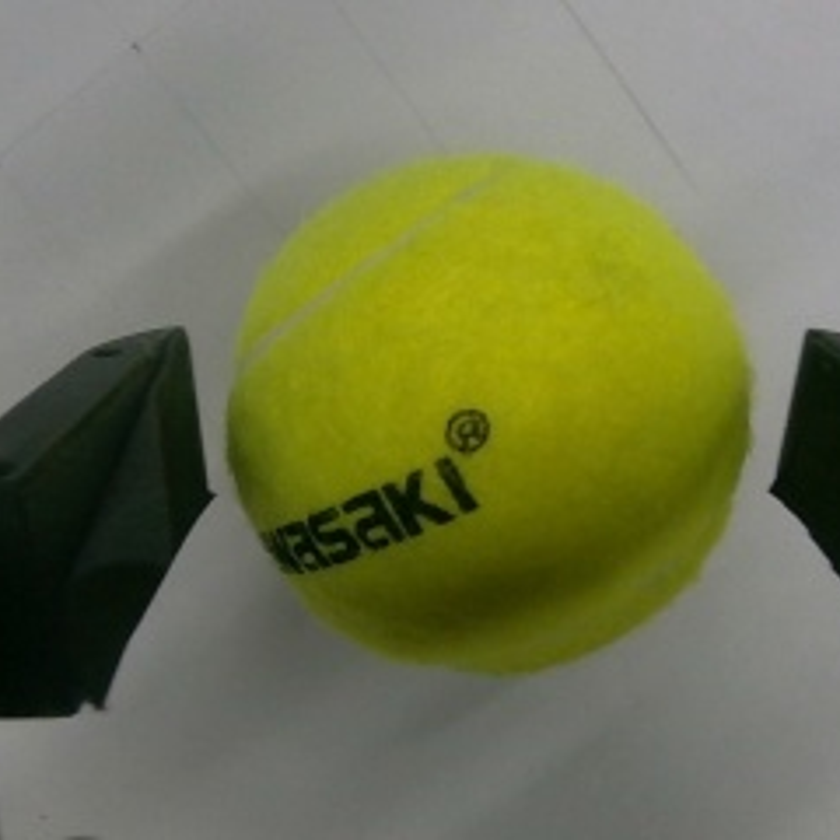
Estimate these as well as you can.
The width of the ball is 59 mm.
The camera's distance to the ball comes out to 84 mm.
